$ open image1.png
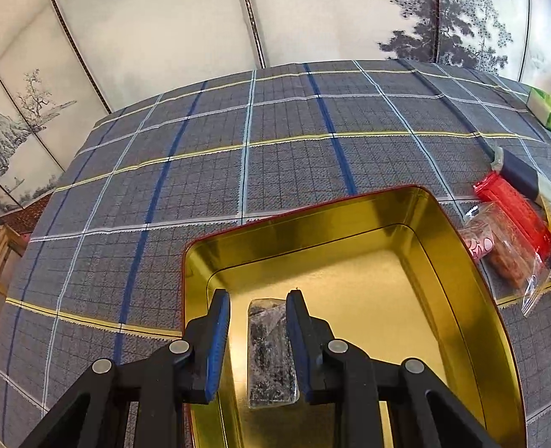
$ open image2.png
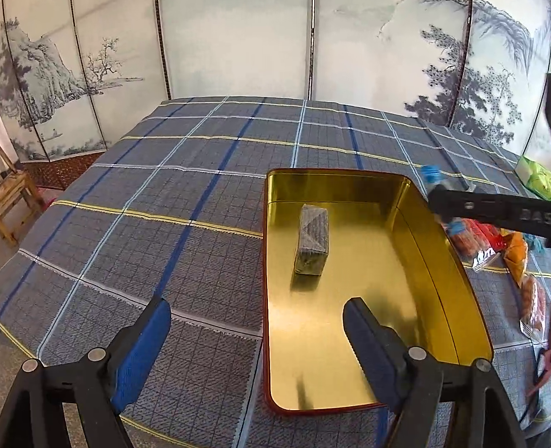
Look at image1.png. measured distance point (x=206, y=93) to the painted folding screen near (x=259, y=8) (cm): 29
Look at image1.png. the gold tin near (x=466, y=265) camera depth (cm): 13
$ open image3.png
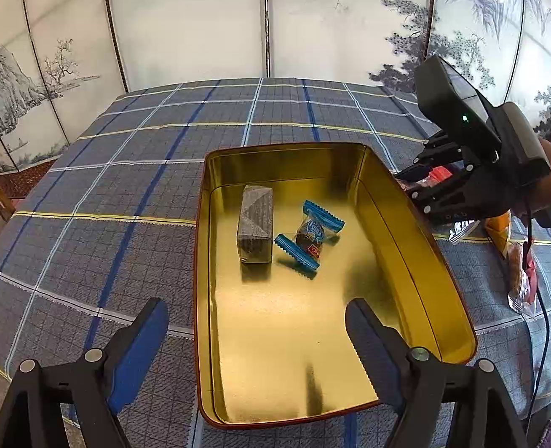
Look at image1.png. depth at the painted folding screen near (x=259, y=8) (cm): 46
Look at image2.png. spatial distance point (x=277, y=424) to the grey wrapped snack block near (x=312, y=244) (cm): 15
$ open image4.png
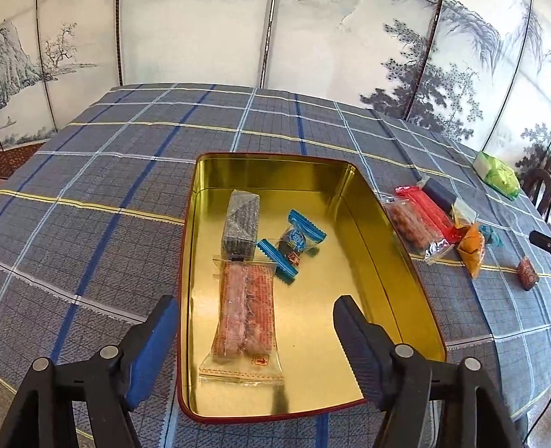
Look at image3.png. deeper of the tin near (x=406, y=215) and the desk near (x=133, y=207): desk
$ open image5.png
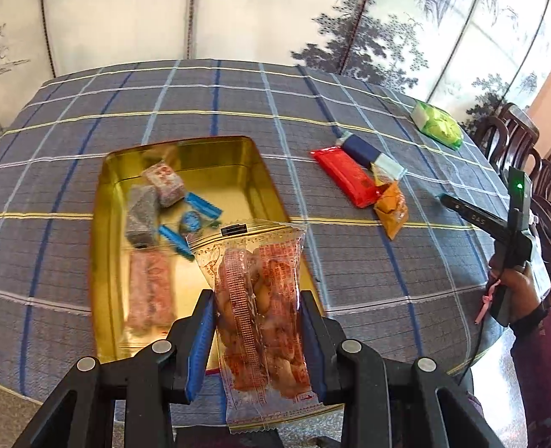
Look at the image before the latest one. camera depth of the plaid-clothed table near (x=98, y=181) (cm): 27
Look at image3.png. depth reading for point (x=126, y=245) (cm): 23
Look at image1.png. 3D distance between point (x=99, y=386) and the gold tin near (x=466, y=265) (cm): 19
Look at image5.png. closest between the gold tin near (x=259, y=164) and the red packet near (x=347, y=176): gold tin
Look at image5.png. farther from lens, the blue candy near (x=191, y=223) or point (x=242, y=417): blue candy near (x=191, y=223)
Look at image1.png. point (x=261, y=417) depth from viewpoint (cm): 13
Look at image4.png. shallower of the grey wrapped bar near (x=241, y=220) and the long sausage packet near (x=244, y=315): long sausage packet
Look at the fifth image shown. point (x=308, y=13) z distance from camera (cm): 58
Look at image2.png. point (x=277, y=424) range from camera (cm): 14
